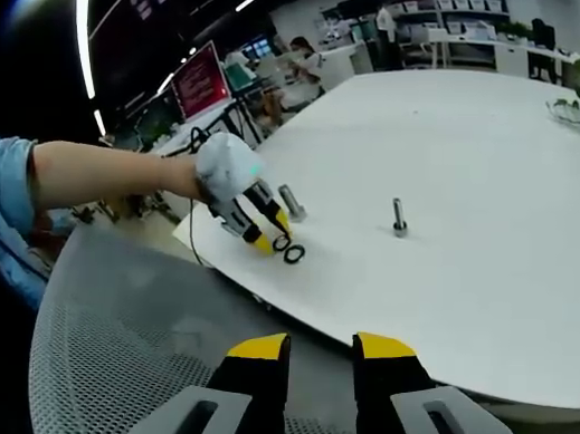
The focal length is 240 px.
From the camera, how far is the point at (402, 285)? 249 millimeters
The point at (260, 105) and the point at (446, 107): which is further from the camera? the point at (260, 105)
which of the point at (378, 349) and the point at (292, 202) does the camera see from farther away the point at (292, 202)
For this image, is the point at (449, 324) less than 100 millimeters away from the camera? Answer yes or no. no
